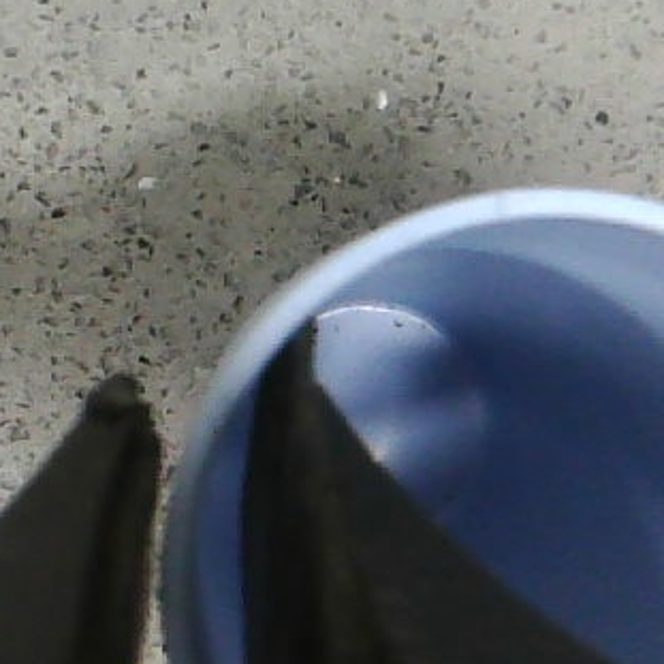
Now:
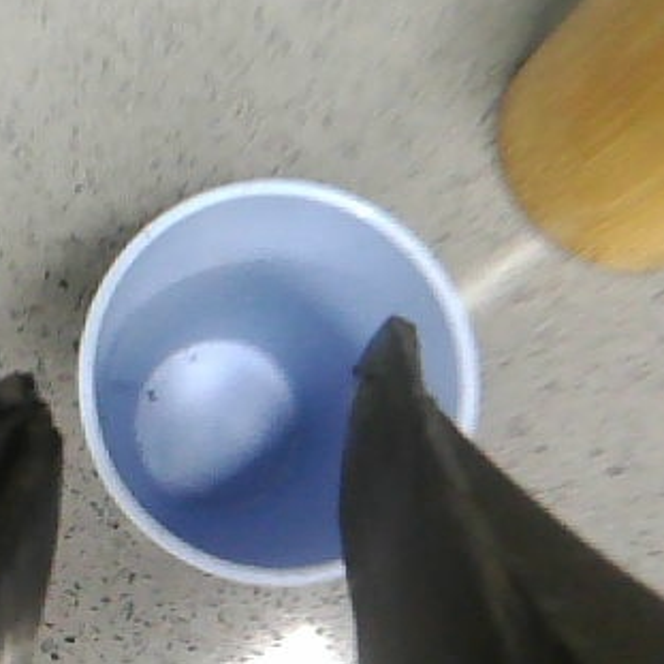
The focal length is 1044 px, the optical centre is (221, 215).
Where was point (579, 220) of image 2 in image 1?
out of view
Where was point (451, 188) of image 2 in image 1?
out of view
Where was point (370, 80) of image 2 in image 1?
out of view
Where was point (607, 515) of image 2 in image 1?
out of view
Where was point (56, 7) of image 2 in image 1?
out of view
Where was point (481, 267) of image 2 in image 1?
out of view
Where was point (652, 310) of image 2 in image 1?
out of view
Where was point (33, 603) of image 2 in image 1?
on the gripper
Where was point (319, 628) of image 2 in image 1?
out of view
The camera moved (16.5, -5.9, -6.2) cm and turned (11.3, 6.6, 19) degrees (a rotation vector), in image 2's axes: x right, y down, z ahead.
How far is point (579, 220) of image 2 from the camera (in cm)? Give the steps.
Match in image 1: out of view, so can't triangulate
Estimated depth ≈ 30.8 cm
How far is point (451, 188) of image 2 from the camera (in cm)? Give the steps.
Match in image 1: out of view, so can't triangulate
Estimated depth ≈ 33.0 cm
